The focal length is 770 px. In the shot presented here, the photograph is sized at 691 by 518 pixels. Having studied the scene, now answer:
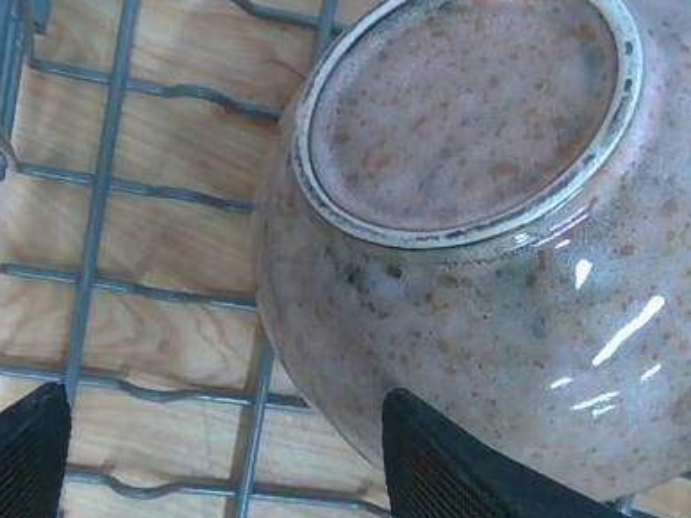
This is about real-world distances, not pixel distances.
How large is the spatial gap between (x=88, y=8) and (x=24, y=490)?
155 millimetres

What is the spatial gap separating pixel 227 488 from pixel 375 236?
0.122 metres

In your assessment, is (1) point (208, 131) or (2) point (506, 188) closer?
(2) point (506, 188)

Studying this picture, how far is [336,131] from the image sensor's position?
0.160 m

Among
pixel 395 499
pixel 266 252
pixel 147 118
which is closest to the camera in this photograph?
pixel 395 499

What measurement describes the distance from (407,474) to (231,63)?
0.485 feet

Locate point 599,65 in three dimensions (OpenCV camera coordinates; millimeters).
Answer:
(43, -33, 142)

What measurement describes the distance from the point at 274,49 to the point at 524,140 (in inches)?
4.53

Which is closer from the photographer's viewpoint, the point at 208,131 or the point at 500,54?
the point at 500,54

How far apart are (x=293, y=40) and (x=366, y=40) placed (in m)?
0.079

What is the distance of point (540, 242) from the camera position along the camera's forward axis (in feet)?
0.457

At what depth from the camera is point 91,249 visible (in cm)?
21.5

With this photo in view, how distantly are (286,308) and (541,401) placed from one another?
2.17 inches

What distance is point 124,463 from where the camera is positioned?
222 millimetres

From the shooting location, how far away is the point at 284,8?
23.7 cm

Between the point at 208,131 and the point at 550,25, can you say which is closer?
the point at 550,25

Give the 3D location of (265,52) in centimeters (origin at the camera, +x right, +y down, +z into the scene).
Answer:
(-2.5, -6.2, 23.5)

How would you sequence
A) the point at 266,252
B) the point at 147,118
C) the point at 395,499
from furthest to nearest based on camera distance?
the point at 147,118 → the point at 266,252 → the point at 395,499

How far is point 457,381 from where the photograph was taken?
148 mm

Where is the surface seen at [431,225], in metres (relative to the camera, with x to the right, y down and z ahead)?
(0.015, -0.006, 0.145)

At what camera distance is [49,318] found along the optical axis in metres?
0.214

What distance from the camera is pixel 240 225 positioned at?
234 millimetres

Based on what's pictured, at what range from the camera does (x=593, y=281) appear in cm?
14.0
